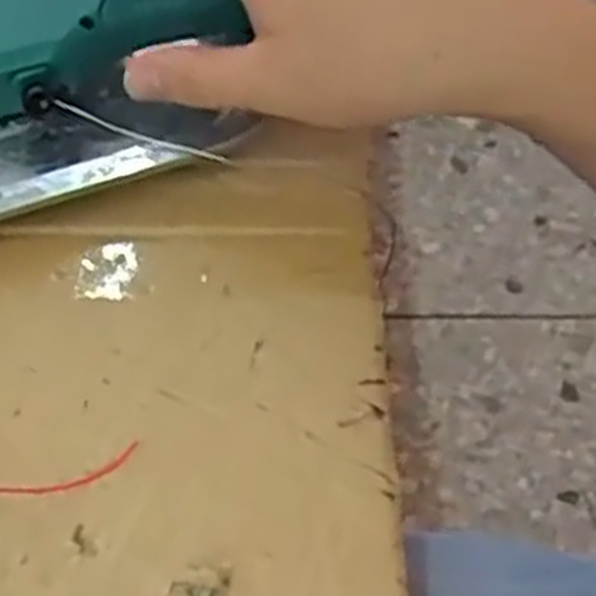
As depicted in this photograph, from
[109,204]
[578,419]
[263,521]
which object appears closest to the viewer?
[263,521]

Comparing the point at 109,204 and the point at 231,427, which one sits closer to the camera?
the point at 231,427

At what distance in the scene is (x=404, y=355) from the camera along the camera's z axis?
1.262m

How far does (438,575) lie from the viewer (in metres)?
0.451

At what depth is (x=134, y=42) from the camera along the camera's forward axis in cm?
35.8

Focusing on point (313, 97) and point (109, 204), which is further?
point (109, 204)

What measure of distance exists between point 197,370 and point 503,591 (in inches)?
8.02

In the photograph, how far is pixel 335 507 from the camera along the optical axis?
0.298m

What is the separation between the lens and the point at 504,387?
125.7 centimetres

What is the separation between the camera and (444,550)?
472 mm

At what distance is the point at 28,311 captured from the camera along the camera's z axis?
1.070ft

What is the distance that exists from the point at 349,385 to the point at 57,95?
143mm

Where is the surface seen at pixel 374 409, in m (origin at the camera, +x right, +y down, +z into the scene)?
(0.023, 0.034, 0.315)

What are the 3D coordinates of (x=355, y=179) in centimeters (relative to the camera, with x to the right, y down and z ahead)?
(2.0, -4.2, 36.3)

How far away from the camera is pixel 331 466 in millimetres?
304

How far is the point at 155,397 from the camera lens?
1.027 feet

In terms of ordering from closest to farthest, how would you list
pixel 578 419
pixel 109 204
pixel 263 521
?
pixel 263 521
pixel 109 204
pixel 578 419

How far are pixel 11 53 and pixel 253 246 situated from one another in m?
0.109

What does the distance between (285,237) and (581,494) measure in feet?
3.012

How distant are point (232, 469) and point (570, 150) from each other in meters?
0.148

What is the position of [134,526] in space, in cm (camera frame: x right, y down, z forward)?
(-4.8, 6.7, 29.1)

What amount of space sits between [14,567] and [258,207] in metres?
0.149
